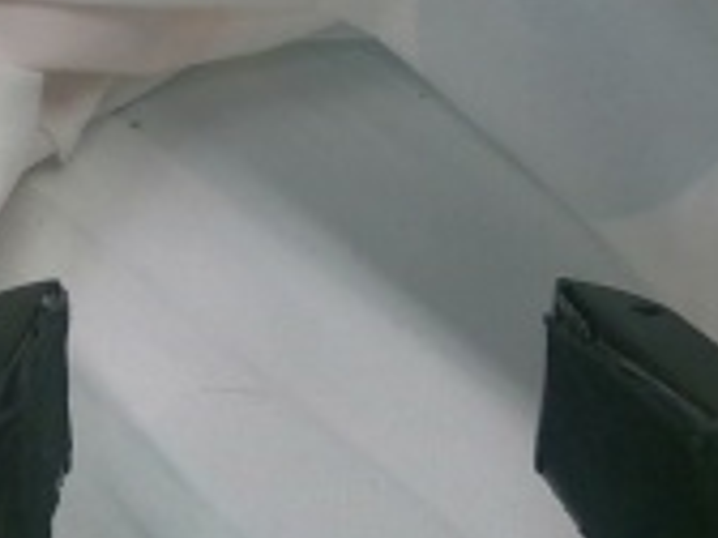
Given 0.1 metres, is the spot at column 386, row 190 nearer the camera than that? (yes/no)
no
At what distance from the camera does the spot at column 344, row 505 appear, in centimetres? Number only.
21.0
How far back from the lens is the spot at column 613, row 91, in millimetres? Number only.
224
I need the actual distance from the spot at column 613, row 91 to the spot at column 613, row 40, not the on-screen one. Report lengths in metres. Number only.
0.012
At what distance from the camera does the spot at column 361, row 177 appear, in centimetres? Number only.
26.6
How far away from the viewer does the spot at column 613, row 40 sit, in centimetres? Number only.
21.9
